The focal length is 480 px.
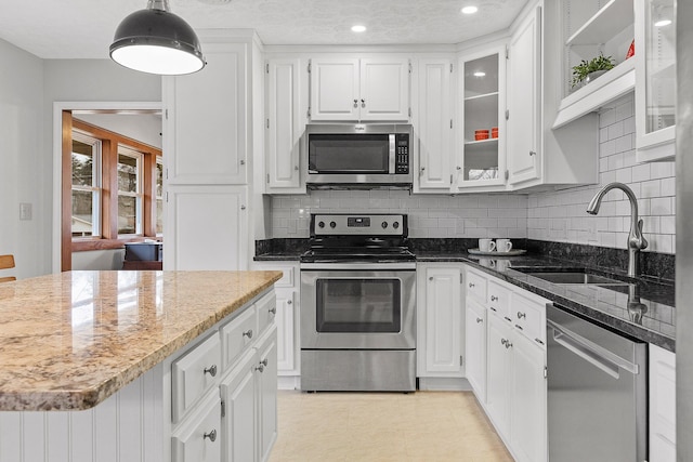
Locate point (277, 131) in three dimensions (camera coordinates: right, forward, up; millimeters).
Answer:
(-508, 3512, 736)

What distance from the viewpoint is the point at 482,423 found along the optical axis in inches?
109

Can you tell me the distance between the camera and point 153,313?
4.20 feet

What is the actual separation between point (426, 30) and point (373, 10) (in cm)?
50

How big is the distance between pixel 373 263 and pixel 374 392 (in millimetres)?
886

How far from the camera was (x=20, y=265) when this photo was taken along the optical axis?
11.9 feet

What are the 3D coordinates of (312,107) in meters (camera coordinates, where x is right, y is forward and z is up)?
(-0.25, 3.51, 0.91)

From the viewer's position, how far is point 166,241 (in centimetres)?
334

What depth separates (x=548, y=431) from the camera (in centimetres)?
176

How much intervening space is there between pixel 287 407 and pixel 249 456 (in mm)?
1358

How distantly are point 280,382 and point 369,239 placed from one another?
126 centimetres

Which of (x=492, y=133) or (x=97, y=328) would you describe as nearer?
(x=97, y=328)

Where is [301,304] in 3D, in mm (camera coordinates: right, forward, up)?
(-304, 3219, -499)

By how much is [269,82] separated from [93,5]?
3.87 ft

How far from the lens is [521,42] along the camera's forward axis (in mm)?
2957

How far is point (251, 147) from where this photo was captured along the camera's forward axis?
328 cm

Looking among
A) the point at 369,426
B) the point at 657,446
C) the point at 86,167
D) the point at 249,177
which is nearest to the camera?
the point at 657,446

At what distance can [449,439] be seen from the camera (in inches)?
100

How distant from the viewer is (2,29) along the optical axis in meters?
3.26

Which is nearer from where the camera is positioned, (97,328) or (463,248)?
(97,328)

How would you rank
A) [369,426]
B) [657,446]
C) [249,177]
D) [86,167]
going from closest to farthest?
1. [657,446]
2. [369,426]
3. [249,177]
4. [86,167]

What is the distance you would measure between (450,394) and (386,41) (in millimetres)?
2533
